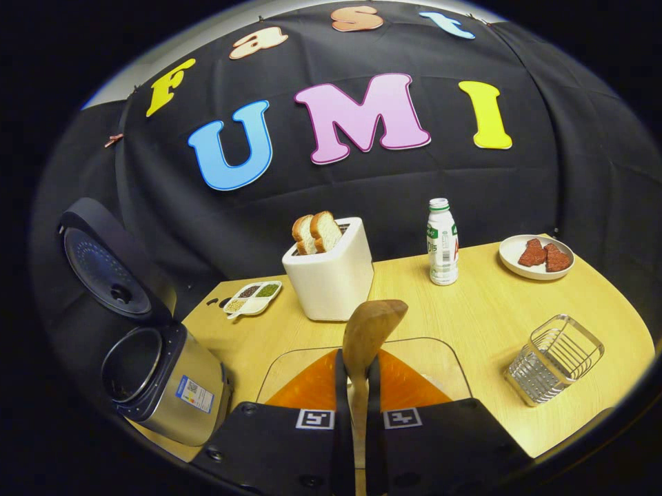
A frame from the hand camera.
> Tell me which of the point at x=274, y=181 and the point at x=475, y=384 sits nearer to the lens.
The point at x=475, y=384.
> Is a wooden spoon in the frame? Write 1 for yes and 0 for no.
1
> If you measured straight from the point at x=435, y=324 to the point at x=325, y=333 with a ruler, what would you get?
Approx. 8.3 inches.
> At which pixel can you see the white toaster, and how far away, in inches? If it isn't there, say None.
x=330, y=275, 14.8 inches
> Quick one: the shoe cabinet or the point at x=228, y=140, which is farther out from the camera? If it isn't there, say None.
None
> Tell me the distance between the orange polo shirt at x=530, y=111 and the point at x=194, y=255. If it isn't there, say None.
None
